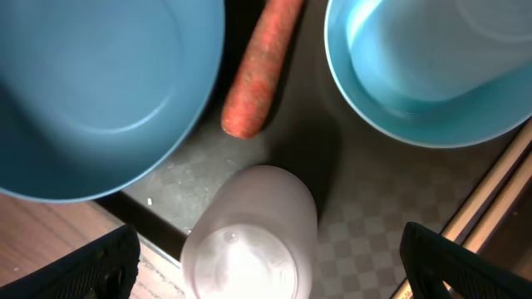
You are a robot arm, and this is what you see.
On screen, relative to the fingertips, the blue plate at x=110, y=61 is higher.
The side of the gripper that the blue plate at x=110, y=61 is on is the left.
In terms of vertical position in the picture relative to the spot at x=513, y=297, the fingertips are further up.
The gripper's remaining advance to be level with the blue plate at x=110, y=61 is 13.4 cm.
